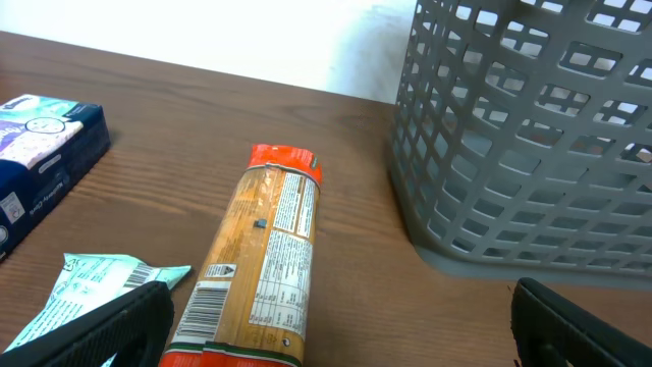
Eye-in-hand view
Which side of the orange-ended packet at 240,329 is its far side from the gripper, left or right, as the camera sees it?
left
If a finger tracing straight across the picture must touch the blue tissue pack at 55,142 before the orange-ended packet at 240,329, does it start from the left or right?
left
